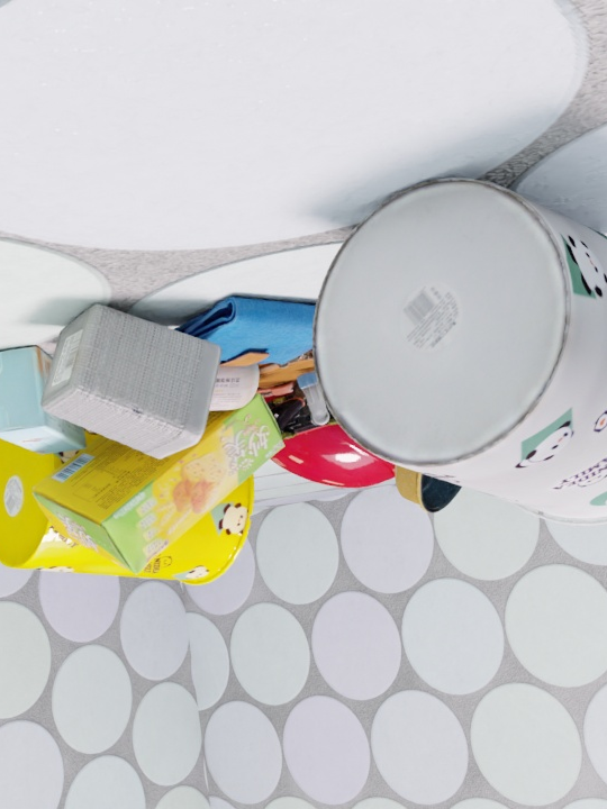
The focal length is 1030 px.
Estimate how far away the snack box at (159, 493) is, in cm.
104.3
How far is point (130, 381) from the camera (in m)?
0.799
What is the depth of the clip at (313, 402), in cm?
106.8
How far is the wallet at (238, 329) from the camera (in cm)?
91.6
